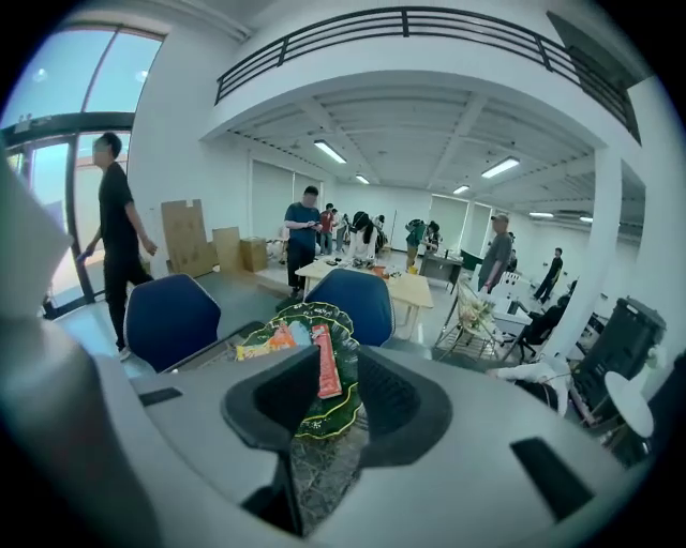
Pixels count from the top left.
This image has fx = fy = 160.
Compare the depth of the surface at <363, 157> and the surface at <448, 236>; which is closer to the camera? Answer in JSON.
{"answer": "surface at <363, 157>"}
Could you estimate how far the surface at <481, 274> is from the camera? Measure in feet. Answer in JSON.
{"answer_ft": 6.3}
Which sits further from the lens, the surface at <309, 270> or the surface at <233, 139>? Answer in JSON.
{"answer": "surface at <233, 139>"}
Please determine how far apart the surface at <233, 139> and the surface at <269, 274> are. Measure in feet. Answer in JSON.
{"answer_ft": 9.8}
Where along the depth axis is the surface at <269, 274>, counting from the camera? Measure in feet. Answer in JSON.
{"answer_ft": 11.0}
